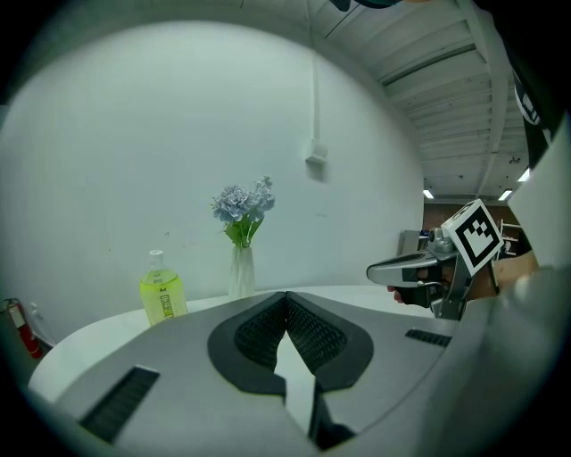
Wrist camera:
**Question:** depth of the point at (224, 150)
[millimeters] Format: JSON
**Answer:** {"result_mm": 401}

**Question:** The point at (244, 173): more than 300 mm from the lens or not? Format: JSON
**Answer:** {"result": true}

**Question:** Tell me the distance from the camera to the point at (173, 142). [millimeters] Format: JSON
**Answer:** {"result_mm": 326}

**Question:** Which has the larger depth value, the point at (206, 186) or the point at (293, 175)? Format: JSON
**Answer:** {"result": "point at (293, 175)"}

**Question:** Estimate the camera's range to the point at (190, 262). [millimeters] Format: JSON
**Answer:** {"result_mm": 394}

